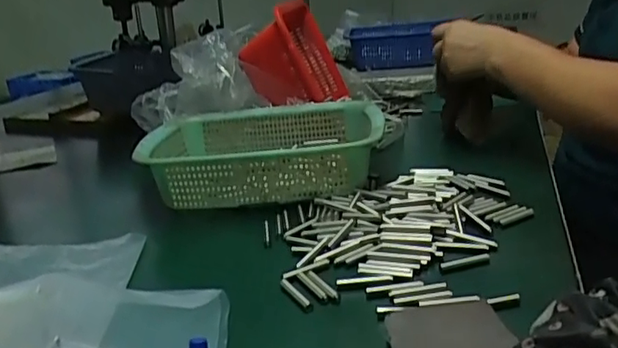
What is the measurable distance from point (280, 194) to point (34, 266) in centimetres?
27.1

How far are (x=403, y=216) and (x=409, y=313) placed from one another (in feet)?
0.643

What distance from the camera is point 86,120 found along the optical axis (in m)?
1.149

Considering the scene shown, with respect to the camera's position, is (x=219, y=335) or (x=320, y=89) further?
(x=320, y=89)

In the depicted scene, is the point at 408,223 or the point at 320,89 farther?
the point at 320,89

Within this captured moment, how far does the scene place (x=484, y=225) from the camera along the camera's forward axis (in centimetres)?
57.8

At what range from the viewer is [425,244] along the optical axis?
533 millimetres

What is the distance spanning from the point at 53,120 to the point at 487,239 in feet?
3.059

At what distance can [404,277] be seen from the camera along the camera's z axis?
0.491 meters

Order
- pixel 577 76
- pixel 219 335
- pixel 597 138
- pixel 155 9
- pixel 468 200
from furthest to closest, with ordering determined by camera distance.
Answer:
1. pixel 155 9
2. pixel 597 138
3. pixel 577 76
4. pixel 468 200
5. pixel 219 335

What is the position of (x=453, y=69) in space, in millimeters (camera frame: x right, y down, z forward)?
(204, -148, 796)

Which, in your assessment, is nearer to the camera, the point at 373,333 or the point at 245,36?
the point at 373,333

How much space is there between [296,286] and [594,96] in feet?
1.521

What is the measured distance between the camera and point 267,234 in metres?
0.590

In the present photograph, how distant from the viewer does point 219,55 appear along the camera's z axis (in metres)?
0.833

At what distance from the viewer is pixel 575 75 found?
2.298ft

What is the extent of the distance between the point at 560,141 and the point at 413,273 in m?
0.438

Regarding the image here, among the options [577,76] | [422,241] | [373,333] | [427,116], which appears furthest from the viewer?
[427,116]

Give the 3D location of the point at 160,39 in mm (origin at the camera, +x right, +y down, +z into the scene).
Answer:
(-381, -345, 1443)

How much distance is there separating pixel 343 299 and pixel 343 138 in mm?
406

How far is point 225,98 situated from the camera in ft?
3.418

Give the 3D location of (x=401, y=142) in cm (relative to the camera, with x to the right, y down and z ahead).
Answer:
(14.8, -5.1, 90.3)

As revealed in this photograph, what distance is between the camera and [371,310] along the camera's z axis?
0.456 meters
